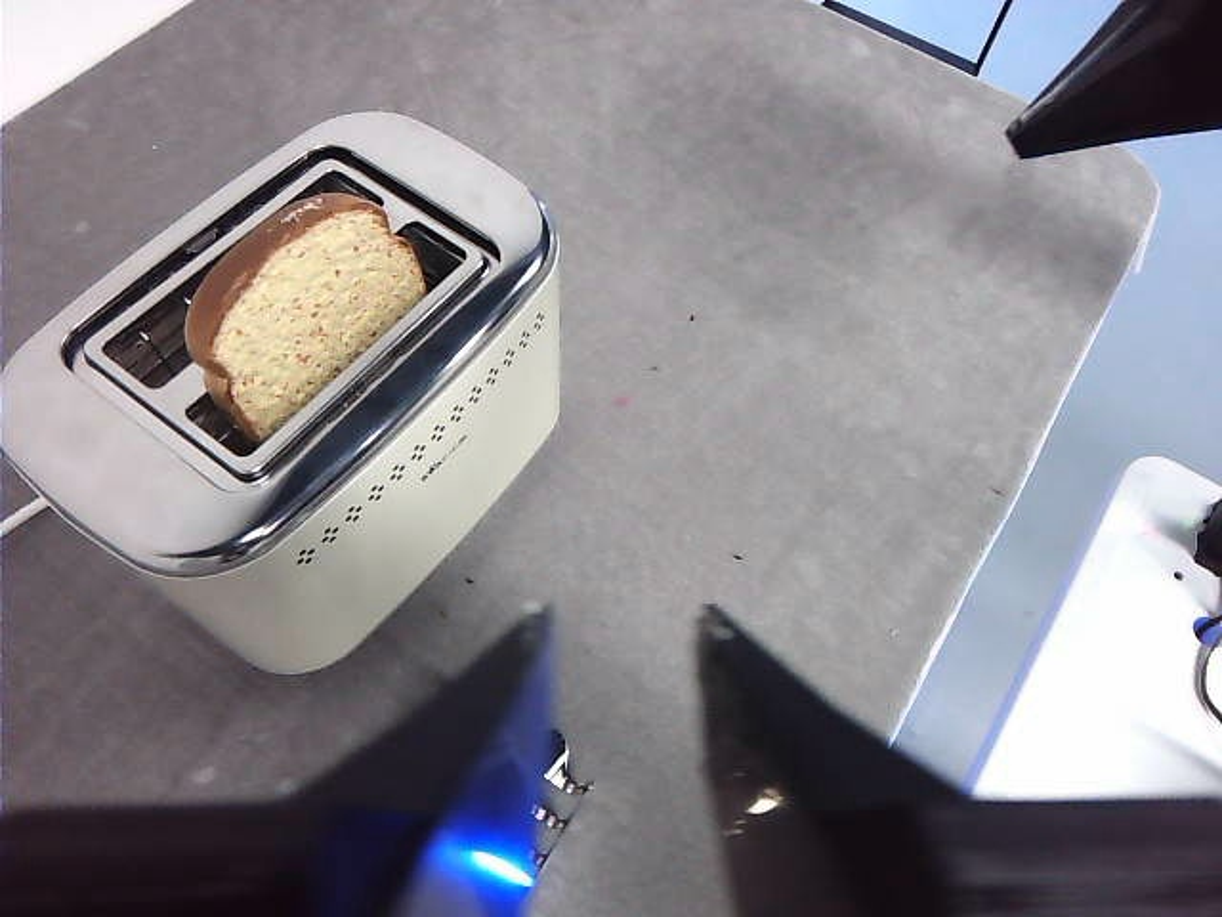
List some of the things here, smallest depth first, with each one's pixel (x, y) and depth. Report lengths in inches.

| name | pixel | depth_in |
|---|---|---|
| cream toaster | [289, 549] | 14.2 |
| bread slice | [323, 277] | 14.4 |

